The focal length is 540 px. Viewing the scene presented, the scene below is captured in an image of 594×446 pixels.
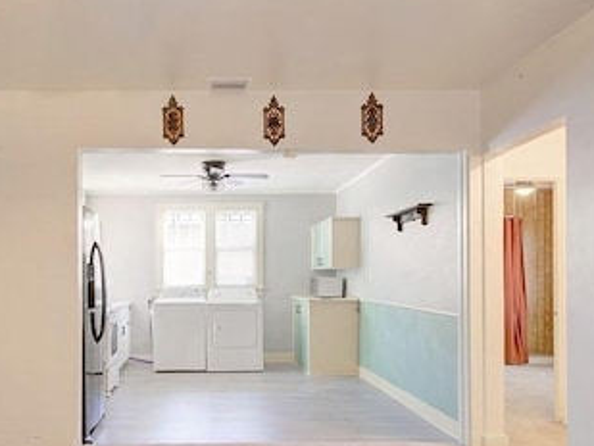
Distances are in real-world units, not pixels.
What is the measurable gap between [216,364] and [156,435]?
270 cm

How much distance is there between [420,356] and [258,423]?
144 centimetres

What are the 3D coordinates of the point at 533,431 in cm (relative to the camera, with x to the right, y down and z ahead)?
(169, 154, 415)

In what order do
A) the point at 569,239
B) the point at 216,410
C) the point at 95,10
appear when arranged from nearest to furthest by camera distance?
the point at 95,10, the point at 569,239, the point at 216,410

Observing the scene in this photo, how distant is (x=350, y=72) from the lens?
131 inches

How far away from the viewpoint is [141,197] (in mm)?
7149

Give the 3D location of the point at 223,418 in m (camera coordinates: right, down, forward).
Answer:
(-0.59, 1.57, 4.16)

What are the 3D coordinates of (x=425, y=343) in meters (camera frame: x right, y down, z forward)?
(0.99, 0.97, 4.43)

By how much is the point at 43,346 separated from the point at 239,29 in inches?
86.1

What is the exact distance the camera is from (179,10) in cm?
241

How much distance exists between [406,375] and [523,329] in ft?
11.2

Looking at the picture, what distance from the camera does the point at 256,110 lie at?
3553 mm

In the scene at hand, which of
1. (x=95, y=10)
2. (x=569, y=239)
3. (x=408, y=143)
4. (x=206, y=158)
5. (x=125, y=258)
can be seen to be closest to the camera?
(x=95, y=10)

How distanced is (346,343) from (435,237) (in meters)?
2.35

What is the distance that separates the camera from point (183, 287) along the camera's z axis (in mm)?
7065

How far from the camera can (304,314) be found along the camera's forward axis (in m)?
6.52

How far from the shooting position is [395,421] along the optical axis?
13.9ft

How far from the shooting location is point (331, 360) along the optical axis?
627 centimetres

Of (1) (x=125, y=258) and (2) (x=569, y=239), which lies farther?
(1) (x=125, y=258)

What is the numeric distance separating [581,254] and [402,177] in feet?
8.13

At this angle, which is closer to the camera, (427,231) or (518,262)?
(427,231)

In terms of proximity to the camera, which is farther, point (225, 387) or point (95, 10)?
point (225, 387)

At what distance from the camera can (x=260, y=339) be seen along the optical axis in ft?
21.1
